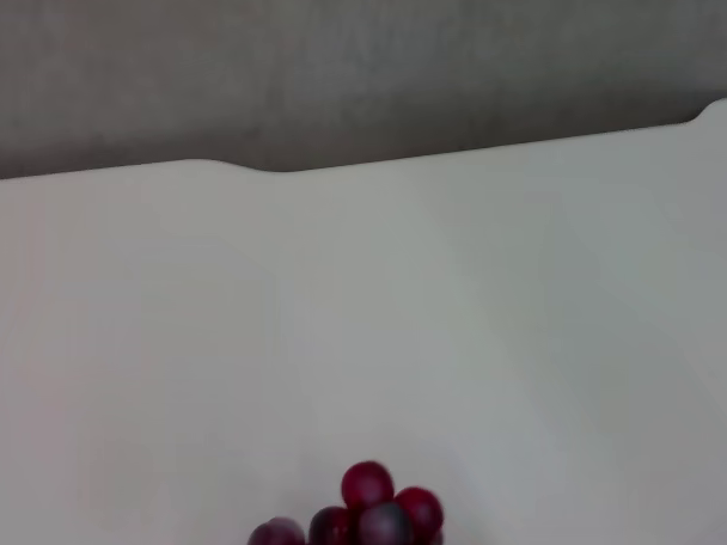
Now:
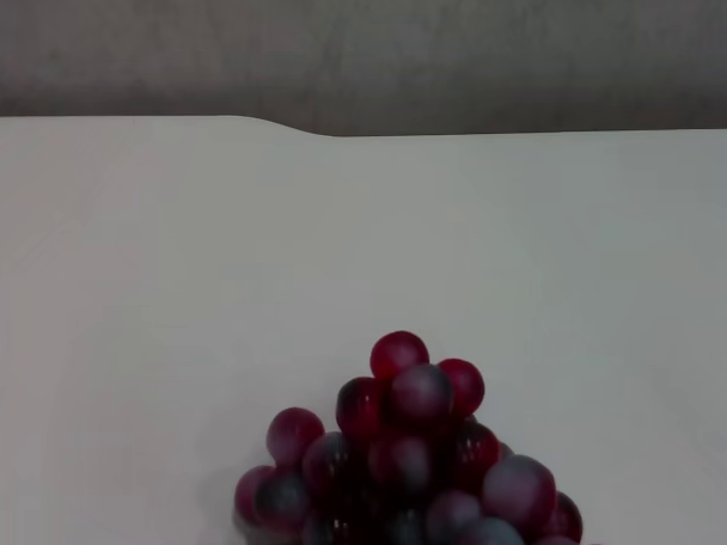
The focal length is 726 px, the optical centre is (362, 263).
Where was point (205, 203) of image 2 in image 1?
[168, 258]
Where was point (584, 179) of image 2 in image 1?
[512, 196]
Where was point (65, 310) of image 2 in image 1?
[53, 379]
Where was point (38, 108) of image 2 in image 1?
[6, 168]
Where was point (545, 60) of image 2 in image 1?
[475, 78]
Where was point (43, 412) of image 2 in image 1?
[46, 479]
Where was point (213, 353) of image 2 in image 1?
[186, 407]
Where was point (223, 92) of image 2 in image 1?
[177, 137]
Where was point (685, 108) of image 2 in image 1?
[610, 105]
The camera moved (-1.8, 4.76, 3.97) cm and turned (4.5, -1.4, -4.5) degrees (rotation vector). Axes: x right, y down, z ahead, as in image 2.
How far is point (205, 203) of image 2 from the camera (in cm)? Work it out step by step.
In image 1: (168, 258)
Lens distortion: small
Corrected for the turn = (168, 258) rotated by (-4.5, 1.4, 4.5) degrees = (185, 300)
Shift in y = 300 - 203 = 97 px
Pixels from centre = 300 - 263 = 37 px
Depth = (focal length * move down - pixels from centre * move ahead) / shift = (726 * 4.76 - 37 * 3.97) / 97 = (3455.76 - 146.89) / 97 = 3308.87 / 97 = 34.1 cm
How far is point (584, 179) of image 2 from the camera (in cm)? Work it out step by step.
In image 1: (512, 196)
Lens distortion: small
Corrected for the turn = (512, 196) rotated by (-4.5, 1.4, 4.5) degrees = (533, 266)
Shift in y = 266 - 179 = 87 px
Pixels from centre = 266 - 263 = 3 px
Depth = (focal length * move down - pixels from centre * move ahead) / shift = (726 * 4.76 - 3 * 3.97) / 87 = (3455.76 - 11.91) / 87 = 3443.85 / 87 = 39.6 cm
